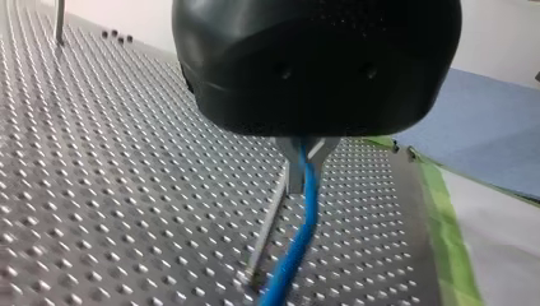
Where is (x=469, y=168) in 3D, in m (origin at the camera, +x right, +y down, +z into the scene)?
(0.353, 0.007, 0.704)

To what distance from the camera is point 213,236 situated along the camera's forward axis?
304mm

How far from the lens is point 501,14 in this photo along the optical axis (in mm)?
1144

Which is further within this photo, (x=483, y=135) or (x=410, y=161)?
(x=483, y=135)

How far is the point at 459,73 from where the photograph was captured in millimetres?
1042

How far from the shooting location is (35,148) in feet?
1.074

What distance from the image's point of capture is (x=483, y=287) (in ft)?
1.221

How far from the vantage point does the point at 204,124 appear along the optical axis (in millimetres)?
484

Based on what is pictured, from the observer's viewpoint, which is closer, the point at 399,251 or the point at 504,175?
the point at 399,251

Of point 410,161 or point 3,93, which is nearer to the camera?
point 3,93

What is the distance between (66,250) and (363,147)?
45.8 cm

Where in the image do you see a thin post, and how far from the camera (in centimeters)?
(268, 223), 25.2 centimeters

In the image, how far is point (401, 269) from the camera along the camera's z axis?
13.75 inches

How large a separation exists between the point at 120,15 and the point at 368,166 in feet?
3.031

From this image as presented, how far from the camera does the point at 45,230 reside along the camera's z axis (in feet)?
0.839

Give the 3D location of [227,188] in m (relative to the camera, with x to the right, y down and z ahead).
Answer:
(-0.045, 0.022, 0.372)

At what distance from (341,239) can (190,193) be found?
0.478ft

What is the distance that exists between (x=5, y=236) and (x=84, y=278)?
0.059m
